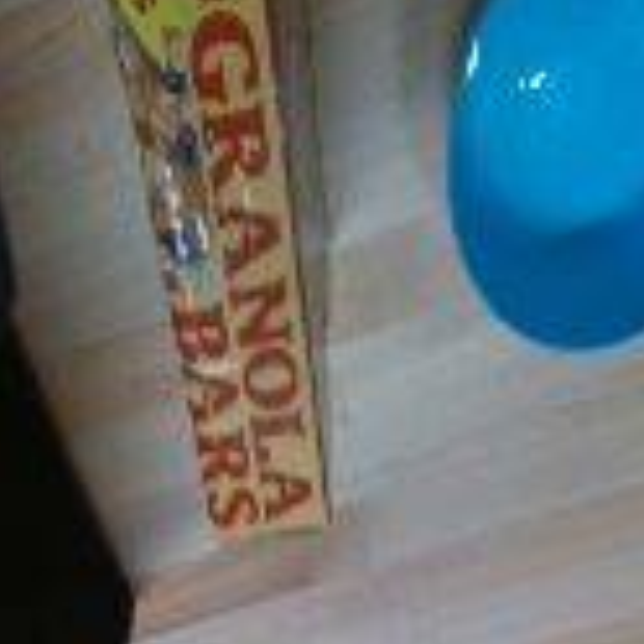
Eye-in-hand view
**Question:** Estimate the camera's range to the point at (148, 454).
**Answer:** 33.6 cm

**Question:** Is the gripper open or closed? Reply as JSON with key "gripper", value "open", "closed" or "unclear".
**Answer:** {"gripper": "unclear"}

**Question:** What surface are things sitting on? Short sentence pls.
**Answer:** They're on a light wooden surface with a plank or butcher-block pattern.

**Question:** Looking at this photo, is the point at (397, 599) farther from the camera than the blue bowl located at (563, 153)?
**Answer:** yes

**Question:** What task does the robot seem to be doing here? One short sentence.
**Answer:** It's not clear from this frame, but it may be about to handle the granola bars box or the blue bowl.

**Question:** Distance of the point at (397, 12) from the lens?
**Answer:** 26.0 cm

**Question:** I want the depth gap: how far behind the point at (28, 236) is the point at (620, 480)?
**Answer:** 5.9 cm

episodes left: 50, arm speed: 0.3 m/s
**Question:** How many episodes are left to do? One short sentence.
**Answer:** There are 50 episodes left.

